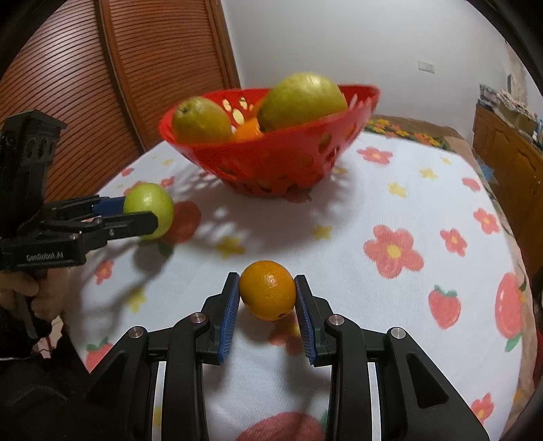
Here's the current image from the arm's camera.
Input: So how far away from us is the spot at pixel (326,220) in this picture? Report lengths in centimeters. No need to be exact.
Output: 19 centimeters.
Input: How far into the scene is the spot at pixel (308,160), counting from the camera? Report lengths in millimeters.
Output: Looks like 158 millimeters.
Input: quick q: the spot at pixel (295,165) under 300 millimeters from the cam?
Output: Yes.
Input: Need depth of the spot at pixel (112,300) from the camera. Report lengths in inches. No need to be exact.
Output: 6 inches, roughly.
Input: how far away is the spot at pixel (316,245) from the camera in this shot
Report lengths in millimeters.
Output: Maybe 170 millimeters.
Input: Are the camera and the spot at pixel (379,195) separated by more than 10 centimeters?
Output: Yes.
